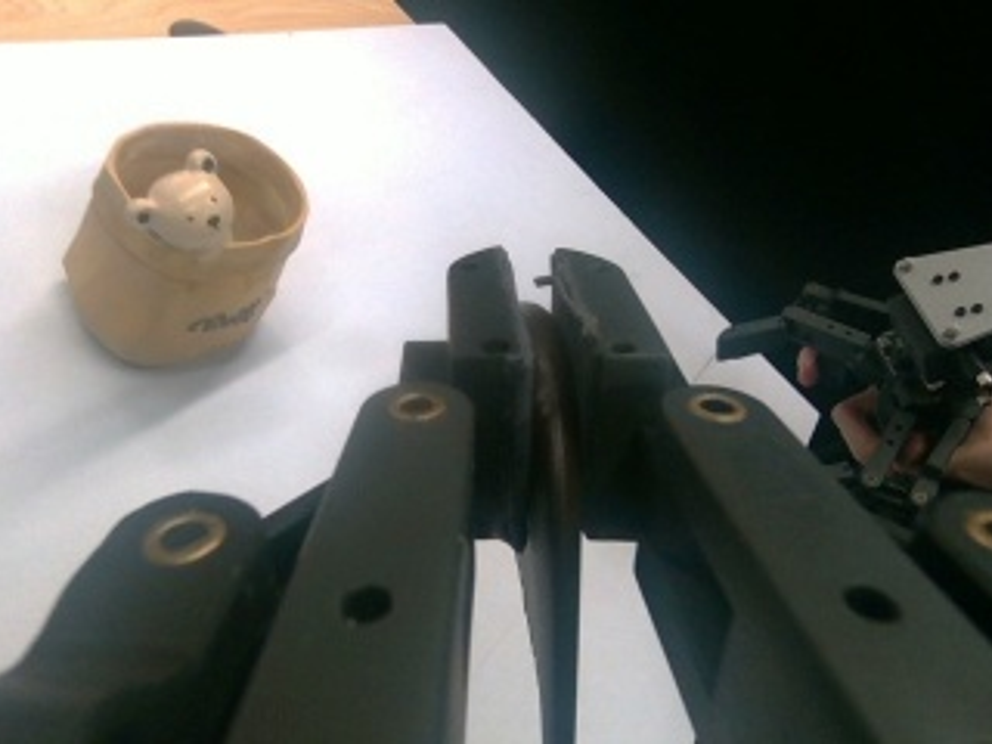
Which is closer to the camera if you compare the cup and the comb?
Answer: comb
Actual length of the cup, please. Answer in inches.
Answer: 4.3
Give the 3D distance separating the comb at (547,478) and the cup at (187,258). Answer in inches.
Answer: 7.7
